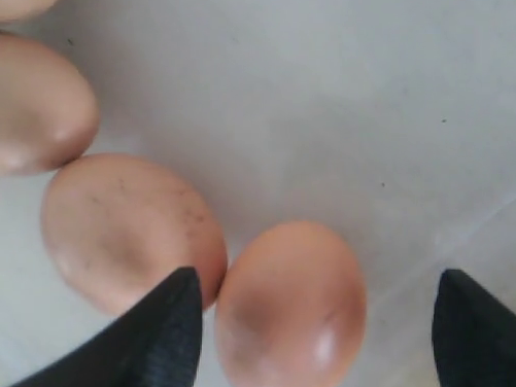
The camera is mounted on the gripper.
Estimate how far the brown egg seen at (291, 301) sits to the left or right of the gripper tips.
Answer:
left 0.7 cm
What's the distance to the brown egg seen at (291, 301) from the camera position?
[A] 27.2 cm [B] 2.9 cm [C] 12.8 cm [D] 6.1 cm
Answer:
[C] 12.8 cm
